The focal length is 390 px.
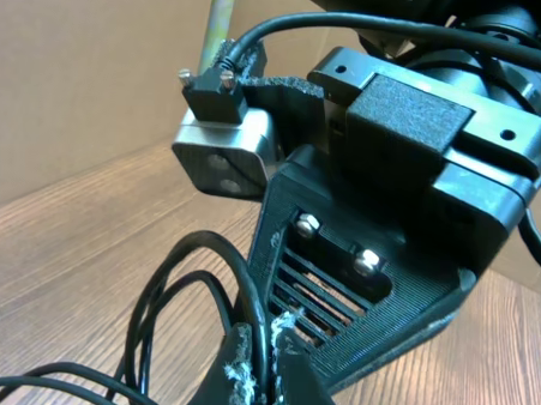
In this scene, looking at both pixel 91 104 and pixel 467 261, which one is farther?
pixel 91 104

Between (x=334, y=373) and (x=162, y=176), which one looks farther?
(x=162, y=176)

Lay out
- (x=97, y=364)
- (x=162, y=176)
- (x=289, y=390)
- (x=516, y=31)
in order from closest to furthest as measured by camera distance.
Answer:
(x=289, y=390)
(x=516, y=31)
(x=97, y=364)
(x=162, y=176)

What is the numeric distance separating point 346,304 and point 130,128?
68.4cm

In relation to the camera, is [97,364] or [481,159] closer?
[481,159]

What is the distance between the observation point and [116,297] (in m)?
0.476

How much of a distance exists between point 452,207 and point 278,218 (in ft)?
0.164

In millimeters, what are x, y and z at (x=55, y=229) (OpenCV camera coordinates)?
(-298, 37, 538)

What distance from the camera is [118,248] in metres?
0.541

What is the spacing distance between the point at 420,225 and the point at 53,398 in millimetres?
401

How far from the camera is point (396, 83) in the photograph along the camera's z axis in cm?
10.0

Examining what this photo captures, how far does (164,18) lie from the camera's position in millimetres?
657

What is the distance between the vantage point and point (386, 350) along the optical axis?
3.95 inches

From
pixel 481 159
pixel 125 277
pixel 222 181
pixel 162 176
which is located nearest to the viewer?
pixel 481 159

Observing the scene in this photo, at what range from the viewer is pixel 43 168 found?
0.586 meters

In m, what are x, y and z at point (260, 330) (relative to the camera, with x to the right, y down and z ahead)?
(-0.002, 0.028, 0.086)

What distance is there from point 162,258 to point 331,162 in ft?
1.540

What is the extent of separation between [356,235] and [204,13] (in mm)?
744

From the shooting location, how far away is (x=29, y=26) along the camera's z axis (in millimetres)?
468

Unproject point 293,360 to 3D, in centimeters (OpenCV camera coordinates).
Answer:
(0.4, 3.0, 7.3)

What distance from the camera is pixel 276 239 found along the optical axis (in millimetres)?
118

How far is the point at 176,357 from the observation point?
433 millimetres

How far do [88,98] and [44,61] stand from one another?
3.71 inches
